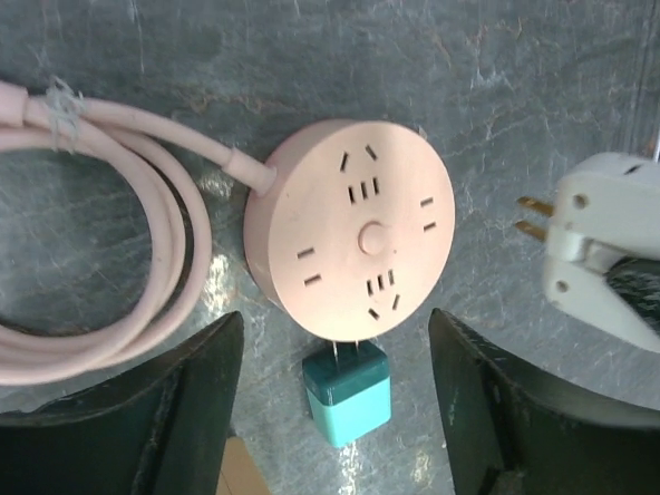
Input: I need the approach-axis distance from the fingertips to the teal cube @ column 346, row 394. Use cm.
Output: 1.1 cm
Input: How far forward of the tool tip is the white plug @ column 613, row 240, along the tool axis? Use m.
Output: 0.019 m
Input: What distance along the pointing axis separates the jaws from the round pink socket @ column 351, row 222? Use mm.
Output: 54 mm
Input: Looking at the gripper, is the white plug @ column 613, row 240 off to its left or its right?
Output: right
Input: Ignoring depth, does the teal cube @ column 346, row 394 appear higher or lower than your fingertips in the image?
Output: lower
